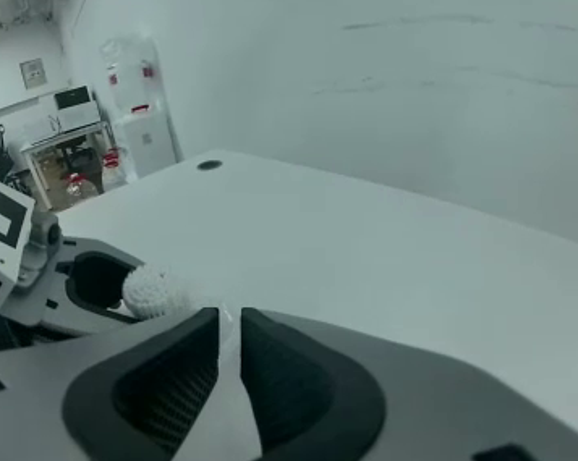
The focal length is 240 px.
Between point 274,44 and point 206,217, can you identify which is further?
point 274,44

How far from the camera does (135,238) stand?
1.173ft

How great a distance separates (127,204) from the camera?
44.5cm

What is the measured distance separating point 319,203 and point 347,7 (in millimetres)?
483

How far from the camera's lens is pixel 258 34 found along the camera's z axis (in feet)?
2.039

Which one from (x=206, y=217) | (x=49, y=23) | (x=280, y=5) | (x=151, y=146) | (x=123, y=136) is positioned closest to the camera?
(x=206, y=217)

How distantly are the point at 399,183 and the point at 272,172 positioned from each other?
0.341 metres

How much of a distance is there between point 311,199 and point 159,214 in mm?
284

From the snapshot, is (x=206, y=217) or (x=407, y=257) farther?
(x=206, y=217)

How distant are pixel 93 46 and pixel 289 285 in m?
2.946

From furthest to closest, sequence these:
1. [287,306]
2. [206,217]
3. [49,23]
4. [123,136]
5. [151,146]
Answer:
[49,23] → [151,146] → [123,136] → [206,217] → [287,306]

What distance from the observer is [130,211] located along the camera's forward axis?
424 millimetres

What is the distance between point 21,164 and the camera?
2827mm

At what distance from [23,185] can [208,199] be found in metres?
3.699

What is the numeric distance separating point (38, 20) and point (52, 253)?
596.9cm

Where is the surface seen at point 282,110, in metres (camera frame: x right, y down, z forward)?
(-0.009, -0.383, 0.737)

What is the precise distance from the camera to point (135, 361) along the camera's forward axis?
0.064 metres

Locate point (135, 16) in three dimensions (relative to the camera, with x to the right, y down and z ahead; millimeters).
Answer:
(-848, -1259, 909)

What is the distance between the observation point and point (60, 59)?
2.633 metres

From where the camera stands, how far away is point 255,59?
2.237ft

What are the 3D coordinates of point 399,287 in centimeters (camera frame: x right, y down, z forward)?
(12.7, 6.6, 28.6)

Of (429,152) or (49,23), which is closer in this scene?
(429,152)

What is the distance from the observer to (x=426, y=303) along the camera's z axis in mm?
265
